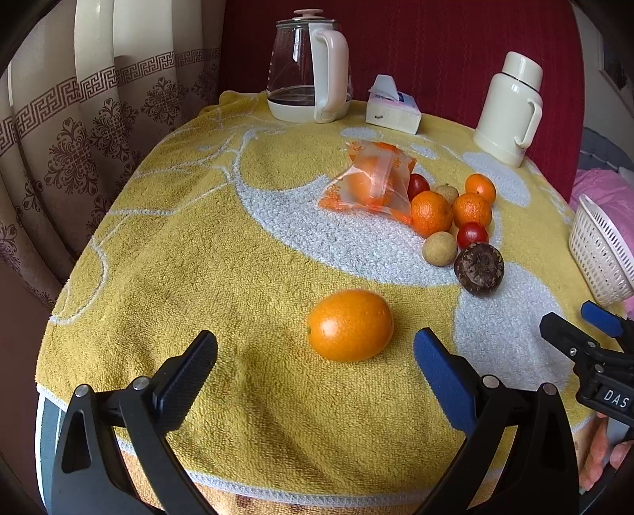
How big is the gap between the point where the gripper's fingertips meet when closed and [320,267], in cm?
4.8

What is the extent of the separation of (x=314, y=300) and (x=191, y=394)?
0.09 metres

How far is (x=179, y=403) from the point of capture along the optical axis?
6.6cm

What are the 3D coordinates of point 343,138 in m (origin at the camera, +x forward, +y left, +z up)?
(0.299, -0.040, 0.166)

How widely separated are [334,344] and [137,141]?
0.71m

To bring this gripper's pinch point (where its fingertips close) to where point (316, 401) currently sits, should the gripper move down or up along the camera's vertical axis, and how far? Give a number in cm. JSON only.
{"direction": "down", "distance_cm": 3.5}

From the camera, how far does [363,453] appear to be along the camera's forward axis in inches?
3.54

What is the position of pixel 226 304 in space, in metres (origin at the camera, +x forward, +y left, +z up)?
(0.145, 0.055, -0.027)

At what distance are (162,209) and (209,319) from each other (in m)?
0.14

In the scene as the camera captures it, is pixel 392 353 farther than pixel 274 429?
Yes

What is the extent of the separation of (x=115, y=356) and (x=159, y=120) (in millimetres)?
657

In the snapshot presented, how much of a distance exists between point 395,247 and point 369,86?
2.735ft

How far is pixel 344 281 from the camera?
0.16 metres

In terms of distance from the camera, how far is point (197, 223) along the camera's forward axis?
188 mm

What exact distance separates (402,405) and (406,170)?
0.607 feet

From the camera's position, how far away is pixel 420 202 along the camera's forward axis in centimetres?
17.6

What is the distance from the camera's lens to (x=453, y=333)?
0.14 m

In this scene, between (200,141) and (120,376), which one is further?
(200,141)

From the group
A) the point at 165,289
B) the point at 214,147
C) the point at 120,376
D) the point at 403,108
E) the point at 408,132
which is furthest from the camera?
the point at 408,132

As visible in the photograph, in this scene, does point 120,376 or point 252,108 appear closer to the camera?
point 120,376

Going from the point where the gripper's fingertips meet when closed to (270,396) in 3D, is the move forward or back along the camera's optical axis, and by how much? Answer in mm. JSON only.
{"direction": "back", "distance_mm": 22}

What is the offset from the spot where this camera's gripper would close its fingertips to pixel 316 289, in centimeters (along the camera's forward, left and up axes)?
(2.6, -0.2, 1.7)

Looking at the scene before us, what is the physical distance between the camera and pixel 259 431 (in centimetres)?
9.5

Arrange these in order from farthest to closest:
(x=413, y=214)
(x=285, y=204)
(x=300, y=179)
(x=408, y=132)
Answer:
(x=408, y=132) > (x=300, y=179) > (x=285, y=204) > (x=413, y=214)

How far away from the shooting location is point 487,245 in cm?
15.2

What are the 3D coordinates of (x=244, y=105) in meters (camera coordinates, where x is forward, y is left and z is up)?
(0.361, 0.125, 0.280)

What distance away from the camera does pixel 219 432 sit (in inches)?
3.66
